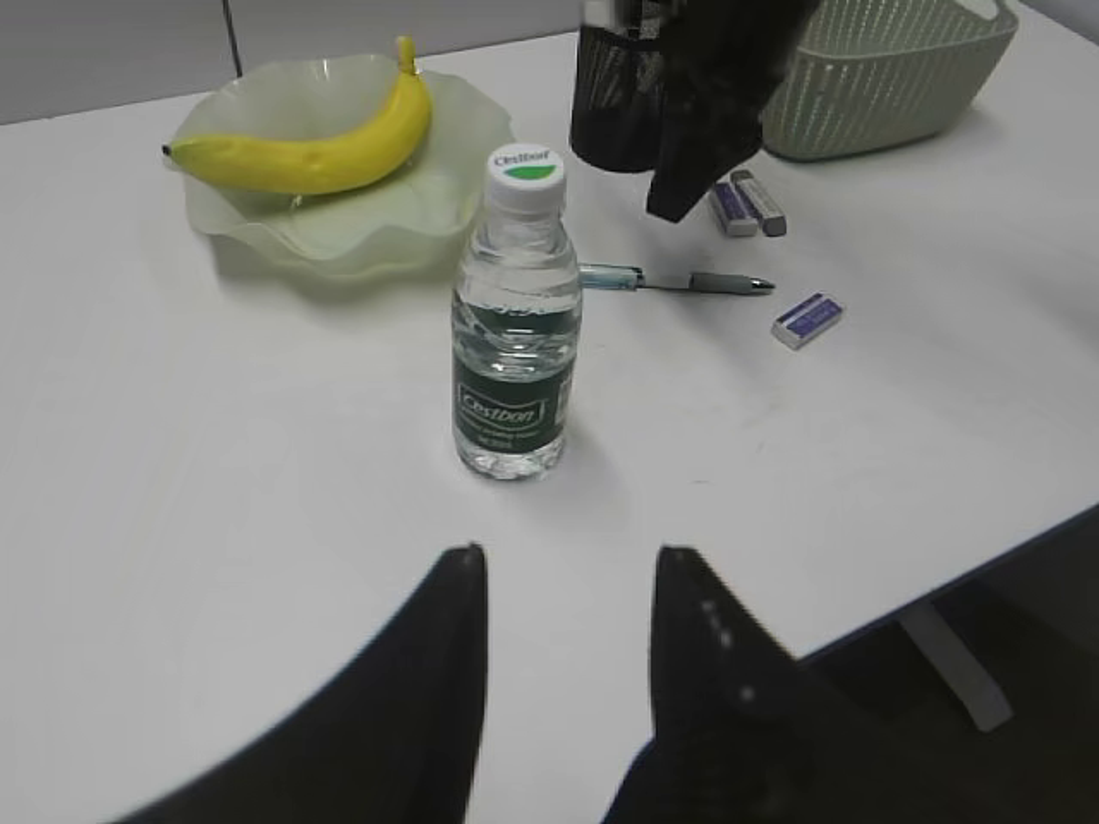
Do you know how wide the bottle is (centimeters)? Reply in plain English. Something like 5.5cm.
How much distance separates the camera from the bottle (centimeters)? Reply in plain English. Somewhere near 35.4cm.
